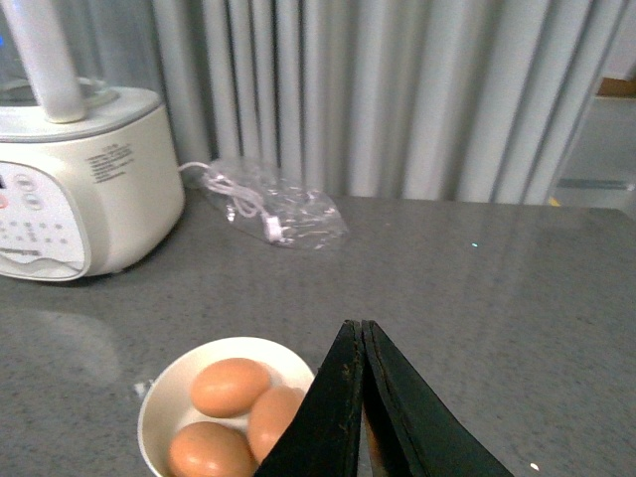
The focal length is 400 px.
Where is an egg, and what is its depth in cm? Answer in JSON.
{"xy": [224, 392], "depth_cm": 28.4}
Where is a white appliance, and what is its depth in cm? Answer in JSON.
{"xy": [91, 189], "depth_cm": 37.4}
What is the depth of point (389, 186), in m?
0.670
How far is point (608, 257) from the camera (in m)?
0.508
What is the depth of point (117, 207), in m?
0.402
